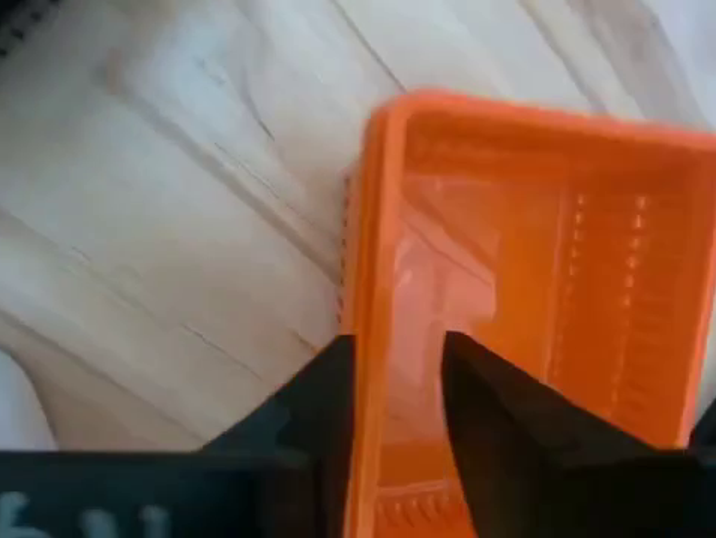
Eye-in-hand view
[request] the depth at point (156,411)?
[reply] Around 18.0 centimeters
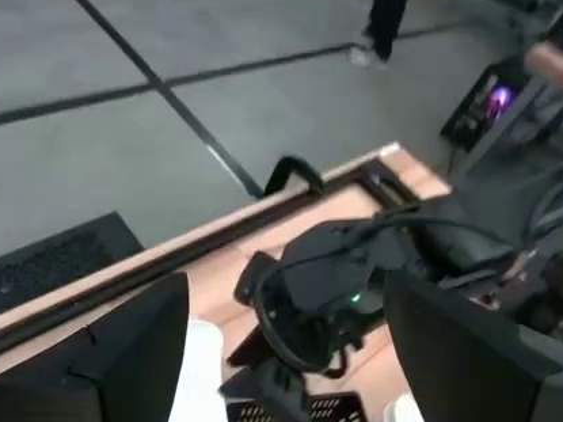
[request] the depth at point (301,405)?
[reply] Around 33.3 centimeters
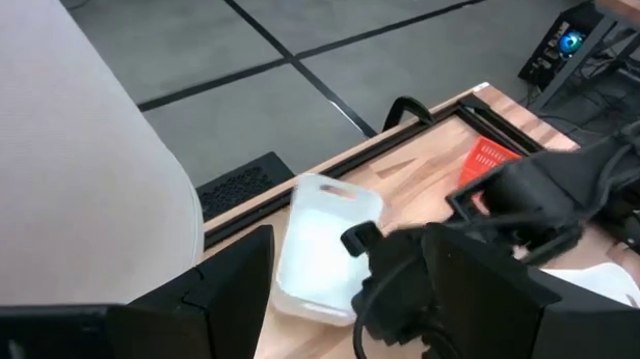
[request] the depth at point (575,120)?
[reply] Around 216.7 centimeters
